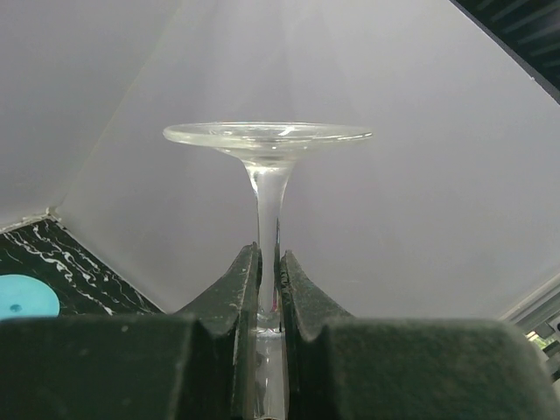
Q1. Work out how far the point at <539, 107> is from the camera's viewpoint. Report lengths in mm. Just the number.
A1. 647

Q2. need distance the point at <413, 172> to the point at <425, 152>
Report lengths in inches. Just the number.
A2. 1.9

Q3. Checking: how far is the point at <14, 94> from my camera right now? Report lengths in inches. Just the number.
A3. 23.5

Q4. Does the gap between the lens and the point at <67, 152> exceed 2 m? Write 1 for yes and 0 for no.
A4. 0

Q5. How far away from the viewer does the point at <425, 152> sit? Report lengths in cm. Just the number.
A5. 71.1

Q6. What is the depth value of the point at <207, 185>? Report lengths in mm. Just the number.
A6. 845

